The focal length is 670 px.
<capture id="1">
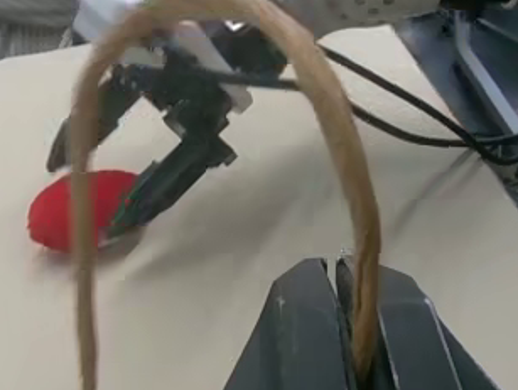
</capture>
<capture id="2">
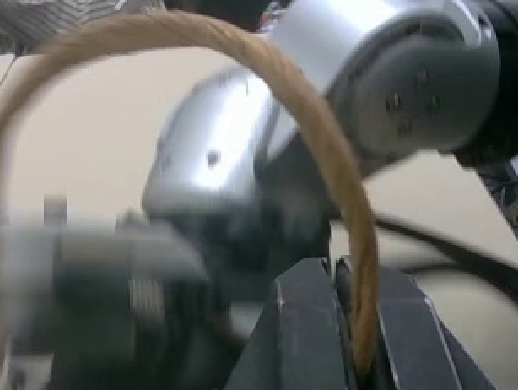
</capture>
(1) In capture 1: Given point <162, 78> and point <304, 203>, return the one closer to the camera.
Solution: It's point <162, 78>.
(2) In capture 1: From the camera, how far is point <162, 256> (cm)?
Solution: About 40.0 cm from the camera.
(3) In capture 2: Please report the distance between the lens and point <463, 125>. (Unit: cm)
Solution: Point <463, 125> sits about 24.7 cm away.
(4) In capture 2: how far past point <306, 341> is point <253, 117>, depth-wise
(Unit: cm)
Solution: By about 15.4 cm.
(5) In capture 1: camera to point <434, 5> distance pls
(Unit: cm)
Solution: Somewhere near 37.3 cm.
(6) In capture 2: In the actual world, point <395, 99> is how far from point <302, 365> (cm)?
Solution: My estimate is 16.8 cm.
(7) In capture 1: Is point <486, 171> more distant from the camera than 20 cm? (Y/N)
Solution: Y
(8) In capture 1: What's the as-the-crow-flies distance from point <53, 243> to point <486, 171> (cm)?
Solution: Roughly 27.7 cm in a straight line.
